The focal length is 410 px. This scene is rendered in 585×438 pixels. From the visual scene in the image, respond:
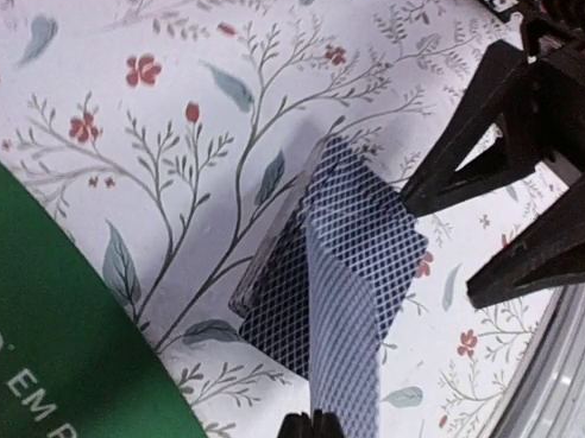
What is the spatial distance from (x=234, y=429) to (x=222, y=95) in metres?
0.14

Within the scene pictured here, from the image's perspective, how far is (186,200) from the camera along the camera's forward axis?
0.16 meters

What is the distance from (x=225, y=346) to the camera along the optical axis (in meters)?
0.15

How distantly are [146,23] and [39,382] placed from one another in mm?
155

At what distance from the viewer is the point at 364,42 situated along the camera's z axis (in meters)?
0.22

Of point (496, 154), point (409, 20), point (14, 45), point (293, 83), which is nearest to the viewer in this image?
point (14, 45)

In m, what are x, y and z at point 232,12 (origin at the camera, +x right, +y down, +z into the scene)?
(-0.031, -0.103, 0.183)

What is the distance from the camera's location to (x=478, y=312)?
0.749ft

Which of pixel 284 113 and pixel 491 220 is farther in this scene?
pixel 491 220

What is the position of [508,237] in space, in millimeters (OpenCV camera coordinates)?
(151, 13, 256)

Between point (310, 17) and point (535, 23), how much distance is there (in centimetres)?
11.9

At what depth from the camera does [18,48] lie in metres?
0.13

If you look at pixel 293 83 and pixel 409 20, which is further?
pixel 409 20

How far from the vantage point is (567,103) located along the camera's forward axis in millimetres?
123

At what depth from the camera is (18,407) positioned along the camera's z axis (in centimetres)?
11.1

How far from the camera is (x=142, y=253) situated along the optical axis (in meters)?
0.15

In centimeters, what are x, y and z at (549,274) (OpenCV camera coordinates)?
(9.2, 2.0, 12.3)

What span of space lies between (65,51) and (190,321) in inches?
4.85

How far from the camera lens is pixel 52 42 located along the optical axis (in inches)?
5.51

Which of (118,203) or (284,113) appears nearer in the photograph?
(118,203)

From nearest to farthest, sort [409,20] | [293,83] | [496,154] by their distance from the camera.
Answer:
[496,154] → [293,83] → [409,20]

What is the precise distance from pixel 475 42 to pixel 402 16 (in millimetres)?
83

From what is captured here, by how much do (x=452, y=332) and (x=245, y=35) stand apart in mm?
197
